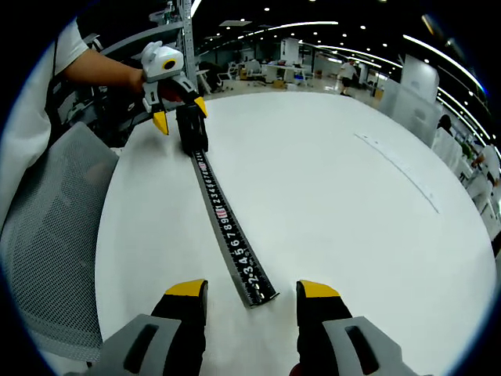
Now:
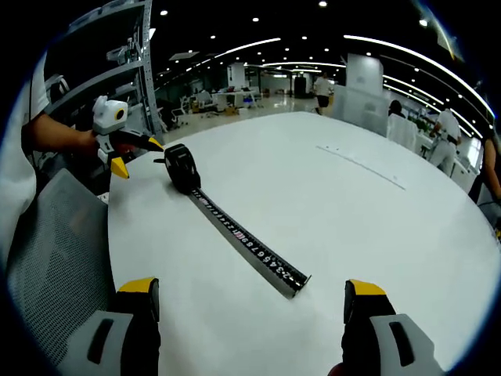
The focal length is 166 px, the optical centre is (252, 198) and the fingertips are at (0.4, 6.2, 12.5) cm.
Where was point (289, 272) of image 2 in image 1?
[257, 277]
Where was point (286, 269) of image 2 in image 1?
[256, 272]
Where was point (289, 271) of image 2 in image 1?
[258, 275]
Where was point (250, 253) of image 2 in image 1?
[223, 239]
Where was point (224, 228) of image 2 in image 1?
[208, 201]
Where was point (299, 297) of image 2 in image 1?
[260, 311]
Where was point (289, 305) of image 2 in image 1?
[244, 315]
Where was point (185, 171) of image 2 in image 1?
[191, 130]
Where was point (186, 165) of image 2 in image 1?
[192, 124]
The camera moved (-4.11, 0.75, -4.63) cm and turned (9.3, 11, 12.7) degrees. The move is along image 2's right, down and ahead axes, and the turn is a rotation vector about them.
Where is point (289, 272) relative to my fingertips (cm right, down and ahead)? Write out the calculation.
Match in image 1: (257, 277)
Lens distortion: small
With the camera's turn undone = (257, 277) rotated by (-9.3, -11, -12.7) degrees = (246, 313)
Shift in x = 246 - 289 = -43 px
Pixels from centre = 246 - 252 = -6 px
Depth = (focal length * move right - pixels from centre * move ahead) / shift = (166 * (-4.11) - (-6) * (-4.63)) / (-43) = (-682.26 - 27.78) / (-43) = -710.04 / (-43) = 16.5 cm
Right of the camera: about 4.0 cm
Down from the camera: about 8.1 cm
Offset = (right, down, depth) - fingertips = (4.0, 8.1, 16.5) - (0.4, 6.2, 12.5) = (3.6, 1.9, 4.0) cm
Between the fingers? no
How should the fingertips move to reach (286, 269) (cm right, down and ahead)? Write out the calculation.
Match in image 1: (256, 272)
Lens distortion: small
With the camera's turn undone = (256, 272) rotated by (-9.3, -11, -12.7) degrees = (244, 308)
Shift in x = 244 - 286 = -42 px
Pixels from centre = 244 - 252 = -8 px
Depth = (focal length * move right - pixels from centre * move ahead) / shift = (166 * (-4.11) - (-8) * (-4.63)) / (-42) = (-682.26 - 37.04) / (-42) = -719.3 / (-42) = 17.1 cm
Right of the camera: about 3.8 cm
Down from the camera: about 7.9 cm
Offset = (right, down, depth) - fingertips = (3.8, 7.9, 17.1) - (0.4, 6.2, 12.5) = (3.4, 1.7, 4.6) cm
Between the fingers? no
